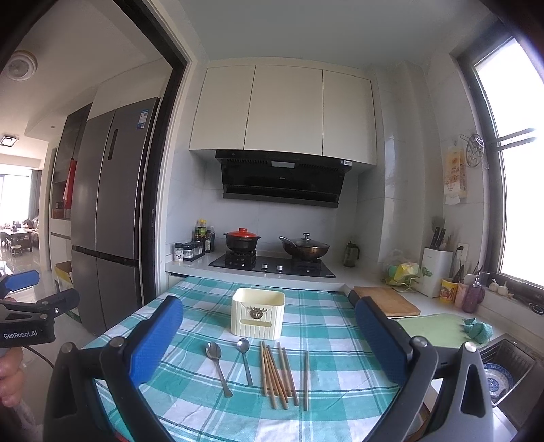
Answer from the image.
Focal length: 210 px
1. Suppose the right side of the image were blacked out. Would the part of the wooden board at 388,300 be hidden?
Yes.
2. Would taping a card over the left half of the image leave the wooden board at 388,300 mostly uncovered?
Yes.
